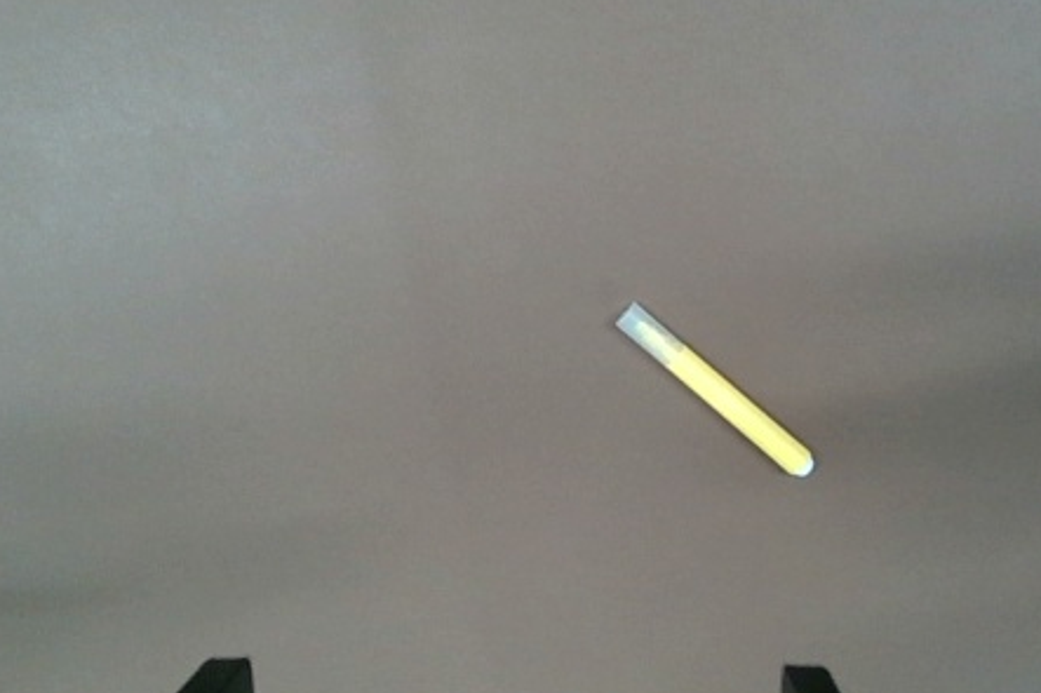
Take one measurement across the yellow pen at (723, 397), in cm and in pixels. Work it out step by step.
Physical size ≈ 13.7 cm
Edges: (622, 311), (812, 473)
Apparent size = √((812 − 622)² + (473 − 311)²) = 250 px
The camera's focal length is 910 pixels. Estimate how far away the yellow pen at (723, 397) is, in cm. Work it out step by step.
Distance = focal length × physical size / apparent size = 910 × 13.7 / 250 = 49.9 cm
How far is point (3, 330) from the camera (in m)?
0.490
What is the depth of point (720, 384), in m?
0.486
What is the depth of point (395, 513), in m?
0.513
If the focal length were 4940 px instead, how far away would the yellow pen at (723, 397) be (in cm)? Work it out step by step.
Distance = focal length × physical size / apparent size = 4940 × 13.7 / 250 = 270.7 cm
